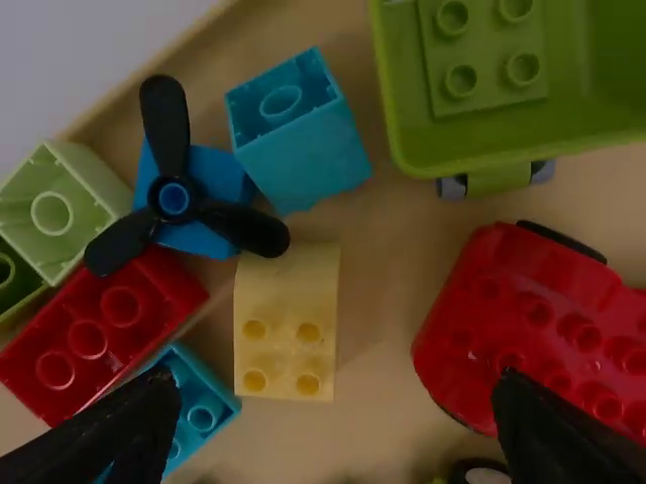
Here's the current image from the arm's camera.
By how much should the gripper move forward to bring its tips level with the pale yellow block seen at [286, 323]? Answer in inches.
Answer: About 1.0 in
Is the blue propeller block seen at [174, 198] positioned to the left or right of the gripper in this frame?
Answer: Left
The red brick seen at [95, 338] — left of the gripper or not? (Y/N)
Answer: Y
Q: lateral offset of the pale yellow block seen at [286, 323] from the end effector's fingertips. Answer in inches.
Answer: 0.6 in left
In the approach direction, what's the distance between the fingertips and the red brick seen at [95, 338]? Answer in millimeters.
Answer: About 30 mm
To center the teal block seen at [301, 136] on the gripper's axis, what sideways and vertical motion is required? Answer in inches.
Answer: 0.3 in left, then 2.1 in up
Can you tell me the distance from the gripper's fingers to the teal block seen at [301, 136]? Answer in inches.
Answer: About 2.5 in
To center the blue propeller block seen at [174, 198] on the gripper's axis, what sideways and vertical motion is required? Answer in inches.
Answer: 1.8 in left, then 1.4 in up
